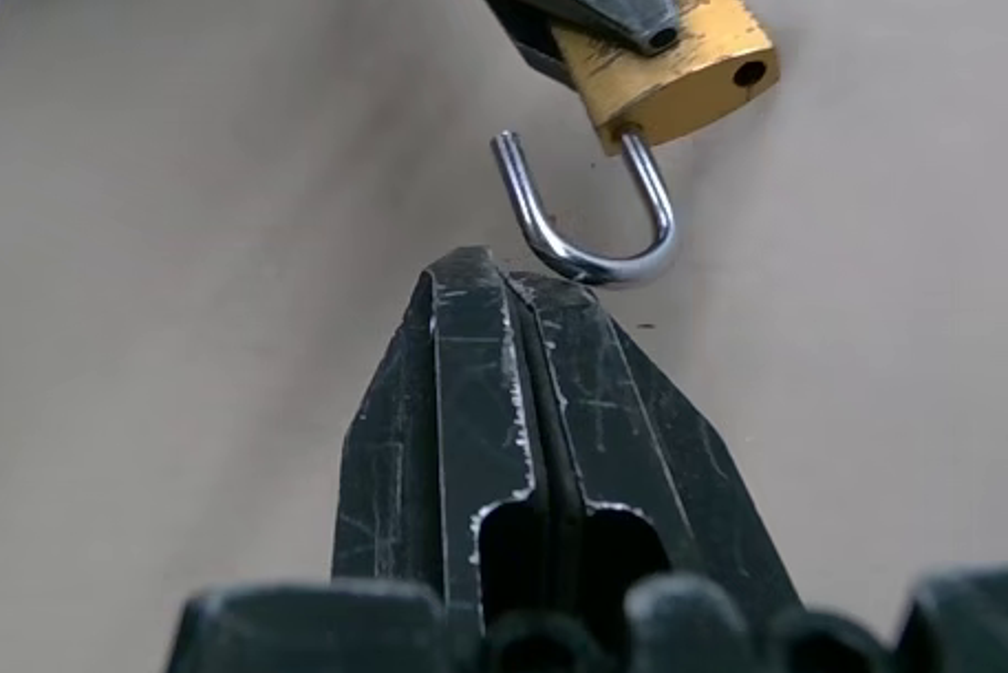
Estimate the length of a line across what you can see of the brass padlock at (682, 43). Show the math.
True span: about 2.5 cm
Opposite edges: (585, 107), (744, 4)
Span in the image = sqrt((744 - 585)^2 + (107 - 4)^2) = 189 px
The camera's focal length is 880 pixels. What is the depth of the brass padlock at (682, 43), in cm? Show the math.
Depth = focal length * true span / span in the image = 880 * 2.5 / 189 = 11.6 cm
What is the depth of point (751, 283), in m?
0.224
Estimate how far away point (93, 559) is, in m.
0.179
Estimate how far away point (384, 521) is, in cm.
6.2
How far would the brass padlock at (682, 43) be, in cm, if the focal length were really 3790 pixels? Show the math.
Depth = focal length * true span / span in the image = 3790 * 2.5 / 189 = 50.1 cm
